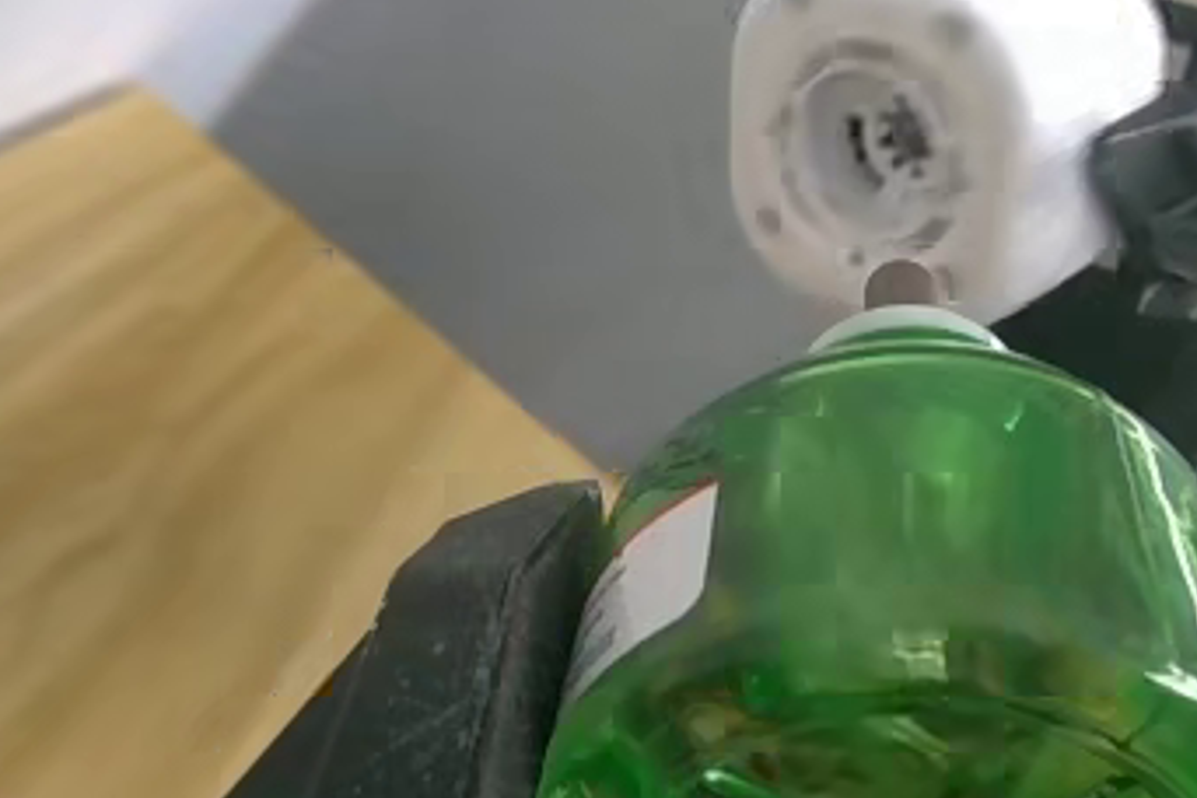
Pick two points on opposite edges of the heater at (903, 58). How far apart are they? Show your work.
Actual span ≈ 6.4 cm
Endpoints: (732, 43), (1161, 83)
Span in pixels = √((1161 − 732)² + (83 − 43)²) = 431 px
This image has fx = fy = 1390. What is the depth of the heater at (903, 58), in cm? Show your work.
Distance from the camera = focal length × actual span / span in pixels = 1390 × 6.4 / 431 = 20.6 cm
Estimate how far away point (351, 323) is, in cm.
60.1
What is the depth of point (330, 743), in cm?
6.8
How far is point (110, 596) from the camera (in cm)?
40.2
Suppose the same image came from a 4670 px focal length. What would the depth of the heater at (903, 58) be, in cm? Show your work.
Distance from the camera = focal length × actual span / span in pixels = 4670 × 6.4 / 431 = 69.3 cm
